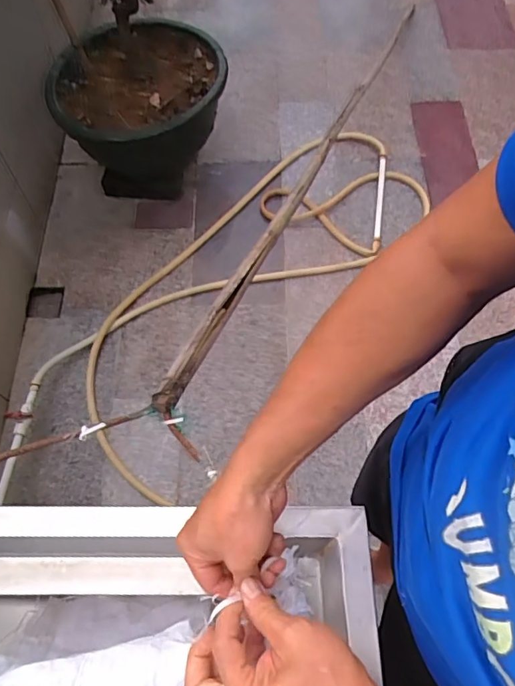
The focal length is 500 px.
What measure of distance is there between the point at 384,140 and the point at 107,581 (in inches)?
69.18

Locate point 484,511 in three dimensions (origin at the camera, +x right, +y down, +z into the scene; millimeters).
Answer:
(131, 98, 293)

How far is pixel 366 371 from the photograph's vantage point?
0.39 m

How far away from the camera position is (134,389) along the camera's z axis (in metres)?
1.39

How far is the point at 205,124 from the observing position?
144.7cm

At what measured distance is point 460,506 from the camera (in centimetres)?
30.4

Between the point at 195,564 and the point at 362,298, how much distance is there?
263 millimetres

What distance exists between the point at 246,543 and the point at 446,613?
0.15 m

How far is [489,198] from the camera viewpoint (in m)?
0.33

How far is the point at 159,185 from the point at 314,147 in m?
0.62

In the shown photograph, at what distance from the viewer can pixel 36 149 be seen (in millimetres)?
1512

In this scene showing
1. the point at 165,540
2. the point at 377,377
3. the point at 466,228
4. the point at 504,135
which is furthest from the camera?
the point at 504,135

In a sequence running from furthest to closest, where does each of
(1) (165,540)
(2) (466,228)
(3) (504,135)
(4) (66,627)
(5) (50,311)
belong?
(3) (504,135)
(5) (50,311)
(4) (66,627)
(1) (165,540)
(2) (466,228)

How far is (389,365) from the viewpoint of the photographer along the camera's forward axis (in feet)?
1.26

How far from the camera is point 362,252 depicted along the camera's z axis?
161.8 centimetres

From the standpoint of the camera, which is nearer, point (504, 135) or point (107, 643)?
point (107, 643)

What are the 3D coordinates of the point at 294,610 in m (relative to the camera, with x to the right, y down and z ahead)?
(0.032, 0.232, 0.431)

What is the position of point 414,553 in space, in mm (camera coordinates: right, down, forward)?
(125, 169, 403)

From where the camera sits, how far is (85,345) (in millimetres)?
1434

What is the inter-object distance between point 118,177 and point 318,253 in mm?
675

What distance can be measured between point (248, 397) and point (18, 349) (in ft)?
2.25

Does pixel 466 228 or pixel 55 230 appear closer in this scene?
pixel 466 228
